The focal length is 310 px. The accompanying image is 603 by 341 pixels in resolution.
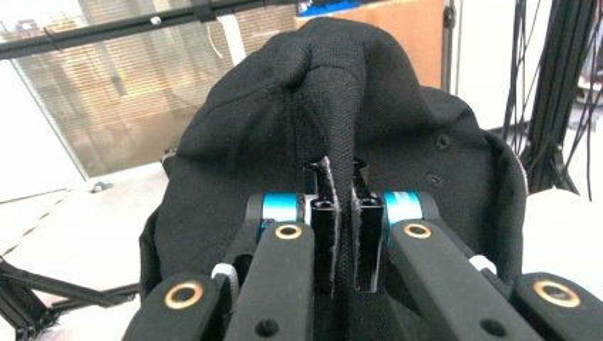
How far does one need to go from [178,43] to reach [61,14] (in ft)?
2.03

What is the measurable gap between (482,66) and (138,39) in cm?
211.5

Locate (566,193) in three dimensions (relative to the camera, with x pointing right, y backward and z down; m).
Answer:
(0.424, -0.491, 0.039)

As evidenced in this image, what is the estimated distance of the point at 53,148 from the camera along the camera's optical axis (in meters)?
2.25

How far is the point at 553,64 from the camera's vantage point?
1031 millimetres

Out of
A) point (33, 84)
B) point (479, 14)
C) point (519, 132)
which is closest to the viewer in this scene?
point (519, 132)

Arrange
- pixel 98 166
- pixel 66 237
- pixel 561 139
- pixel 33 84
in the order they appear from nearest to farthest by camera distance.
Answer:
pixel 561 139
pixel 66 237
pixel 33 84
pixel 98 166

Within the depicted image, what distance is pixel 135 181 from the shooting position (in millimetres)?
2311

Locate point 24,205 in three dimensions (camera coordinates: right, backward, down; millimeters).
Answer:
(-2061, -2286, 265)

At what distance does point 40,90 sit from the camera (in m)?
2.06

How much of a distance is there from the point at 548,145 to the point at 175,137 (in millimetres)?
2263

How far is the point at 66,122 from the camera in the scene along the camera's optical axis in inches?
86.18

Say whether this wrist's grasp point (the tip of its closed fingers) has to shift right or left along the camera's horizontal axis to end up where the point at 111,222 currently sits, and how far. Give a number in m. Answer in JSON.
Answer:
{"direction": "left", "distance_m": 1.163}

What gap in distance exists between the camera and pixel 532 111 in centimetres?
115.4

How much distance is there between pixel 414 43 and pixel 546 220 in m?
1.39

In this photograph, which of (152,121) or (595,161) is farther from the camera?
(152,121)

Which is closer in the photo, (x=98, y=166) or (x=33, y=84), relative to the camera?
(x=33, y=84)

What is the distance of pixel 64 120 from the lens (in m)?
2.18

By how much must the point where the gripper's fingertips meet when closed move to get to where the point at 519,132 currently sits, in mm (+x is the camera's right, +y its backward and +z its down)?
(892, -1154, -159)

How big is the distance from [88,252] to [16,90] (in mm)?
1288

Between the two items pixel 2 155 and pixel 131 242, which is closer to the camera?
pixel 131 242

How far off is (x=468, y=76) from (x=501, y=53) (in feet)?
0.67

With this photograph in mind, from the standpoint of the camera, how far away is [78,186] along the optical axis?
2.40m

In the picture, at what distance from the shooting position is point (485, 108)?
182.1 cm

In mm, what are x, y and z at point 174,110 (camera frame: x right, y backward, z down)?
(-938, -2273, -441)

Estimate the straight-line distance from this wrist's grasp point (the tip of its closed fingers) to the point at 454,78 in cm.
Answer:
188.7

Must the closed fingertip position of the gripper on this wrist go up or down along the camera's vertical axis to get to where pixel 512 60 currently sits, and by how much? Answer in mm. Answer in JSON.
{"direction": "up", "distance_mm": 349}
